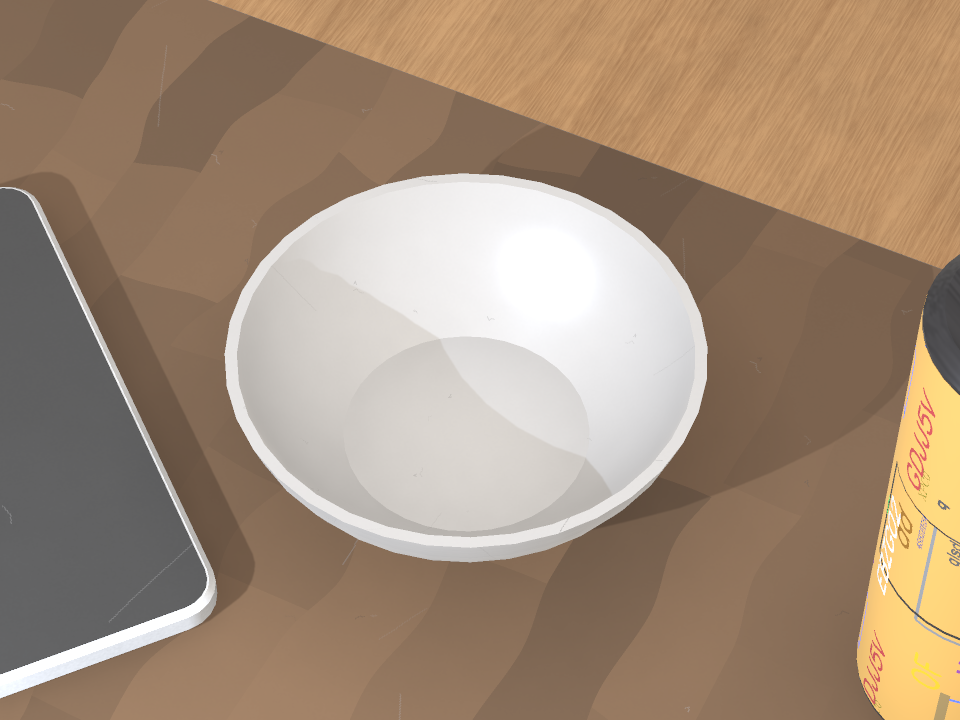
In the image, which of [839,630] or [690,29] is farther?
[690,29]

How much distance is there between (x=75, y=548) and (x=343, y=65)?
186 mm

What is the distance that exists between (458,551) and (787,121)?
4.476 ft

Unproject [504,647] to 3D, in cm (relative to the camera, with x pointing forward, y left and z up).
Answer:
(67.2, -0.6, -7.0)

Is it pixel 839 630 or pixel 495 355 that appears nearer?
pixel 839 630

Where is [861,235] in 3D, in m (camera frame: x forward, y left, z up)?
(1.909, -0.263, 0.086)

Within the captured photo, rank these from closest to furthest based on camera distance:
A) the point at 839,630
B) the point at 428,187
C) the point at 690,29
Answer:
the point at 839,630 → the point at 428,187 → the point at 690,29

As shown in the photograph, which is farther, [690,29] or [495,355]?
[690,29]

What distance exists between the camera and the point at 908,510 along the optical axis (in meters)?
0.599

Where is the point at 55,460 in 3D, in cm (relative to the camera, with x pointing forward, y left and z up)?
(69.8, 10.7, -2.5)

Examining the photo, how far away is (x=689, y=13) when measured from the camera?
2048 mm

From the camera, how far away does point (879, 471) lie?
706 mm

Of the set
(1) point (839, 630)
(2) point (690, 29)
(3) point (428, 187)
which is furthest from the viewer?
(2) point (690, 29)

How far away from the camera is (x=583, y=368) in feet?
2.358

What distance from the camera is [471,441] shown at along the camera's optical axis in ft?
2.320

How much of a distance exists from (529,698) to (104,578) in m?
0.108

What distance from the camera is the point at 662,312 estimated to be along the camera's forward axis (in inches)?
27.69

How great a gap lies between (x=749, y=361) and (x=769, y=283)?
2.8 cm

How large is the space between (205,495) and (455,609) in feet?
0.237

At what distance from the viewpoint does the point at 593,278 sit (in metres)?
0.719

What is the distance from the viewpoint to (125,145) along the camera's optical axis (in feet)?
2.552

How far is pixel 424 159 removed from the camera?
30.50 inches

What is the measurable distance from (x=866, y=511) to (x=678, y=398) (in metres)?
0.057
